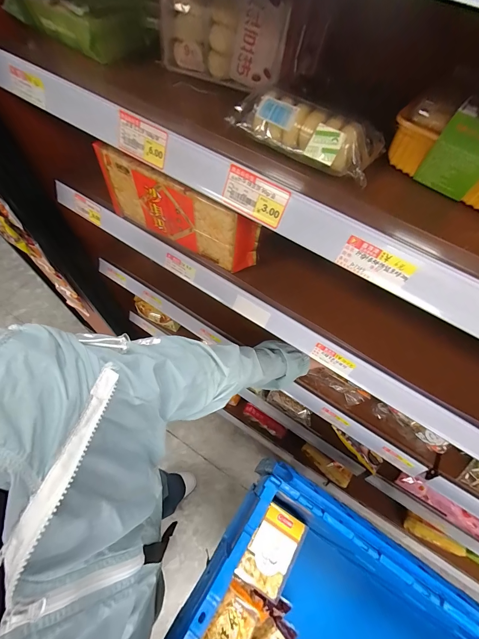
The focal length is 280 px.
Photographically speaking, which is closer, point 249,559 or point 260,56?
point 260,56

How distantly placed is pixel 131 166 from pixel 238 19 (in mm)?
206

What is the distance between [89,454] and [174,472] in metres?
1.127

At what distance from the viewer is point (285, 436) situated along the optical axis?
1.102 m

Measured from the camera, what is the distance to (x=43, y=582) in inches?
7.24

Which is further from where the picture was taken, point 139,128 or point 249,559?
point 249,559

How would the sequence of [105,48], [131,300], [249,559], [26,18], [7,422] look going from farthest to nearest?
1. [131,300]
2. [249,559]
3. [26,18]
4. [105,48]
5. [7,422]

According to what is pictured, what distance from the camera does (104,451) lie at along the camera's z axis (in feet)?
0.822

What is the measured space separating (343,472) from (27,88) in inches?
50.99

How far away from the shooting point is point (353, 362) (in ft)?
1.360

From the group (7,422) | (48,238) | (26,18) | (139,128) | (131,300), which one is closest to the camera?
(7,422)

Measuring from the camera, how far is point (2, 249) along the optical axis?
1.729 metres

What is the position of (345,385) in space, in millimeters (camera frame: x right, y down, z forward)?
(222, 137, 586)

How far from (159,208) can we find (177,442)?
1.151 meters

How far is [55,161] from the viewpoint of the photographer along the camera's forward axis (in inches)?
20.59

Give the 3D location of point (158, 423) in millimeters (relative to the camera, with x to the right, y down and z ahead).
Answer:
(-89, 114, 307)

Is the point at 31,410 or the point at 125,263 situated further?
the point at 125,263

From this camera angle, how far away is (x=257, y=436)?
117.4 cm

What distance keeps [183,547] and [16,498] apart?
1.238 metres

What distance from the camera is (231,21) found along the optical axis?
0.992ft

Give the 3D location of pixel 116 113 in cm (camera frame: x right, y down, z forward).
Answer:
(-13.9, -23.3, 31.6)

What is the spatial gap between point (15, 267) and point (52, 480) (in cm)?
208.3

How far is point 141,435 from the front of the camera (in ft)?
1.040
